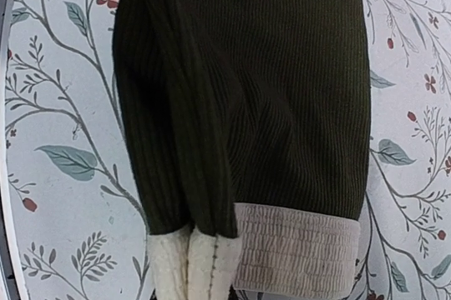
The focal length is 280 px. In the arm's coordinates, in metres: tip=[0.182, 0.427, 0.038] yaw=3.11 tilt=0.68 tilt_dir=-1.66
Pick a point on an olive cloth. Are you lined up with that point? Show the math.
Olive cloth: at (240, 39)
Spot straight below the gripper: (194, 266)
Gap right in the picture ~ 0.025 m
Gap up in the picture ~ 0.097 m
Picture right, in the arm's axes = (cos(yaw), sin(yaw)) = (cos(3.11), sin(3.11)) = (-1.000, 0.032)
Picture up, in the arm's axes = (-sin(yaw), cos(yaw)) = (-0.032, -1.000)
Move = gap right * picture right + gap up * picture up = 0.025 * (-1.000, 0.032) + 0.097 * (-0.032, -1.000) = (-0.028, -0.096) m
New position = tip + move = (0.182, 0.427) + (-0.028, -0.096) = (0.154, 0.331) m
Length of the move = sqrt((-0.028)**2 + (-0.096)**2) = 0.100 m
Lined up (within 0.02 m)? 0.100 >= 0.02, so no
